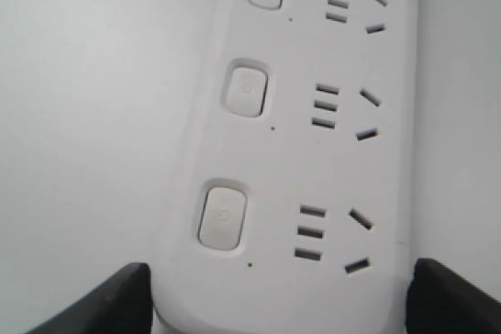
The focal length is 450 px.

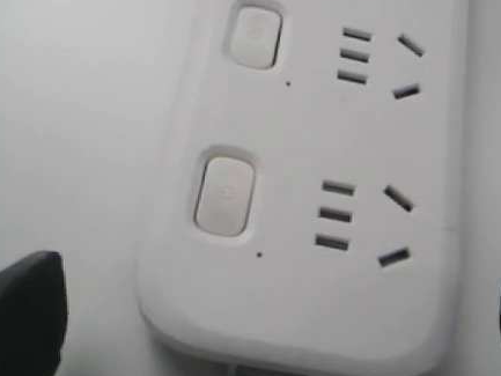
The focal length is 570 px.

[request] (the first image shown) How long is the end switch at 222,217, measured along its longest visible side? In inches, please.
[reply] 0.7 inches.
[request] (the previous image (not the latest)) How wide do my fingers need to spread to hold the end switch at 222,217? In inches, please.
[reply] 0.5 inches.
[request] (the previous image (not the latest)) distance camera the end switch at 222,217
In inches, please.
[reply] 4.9 inches.
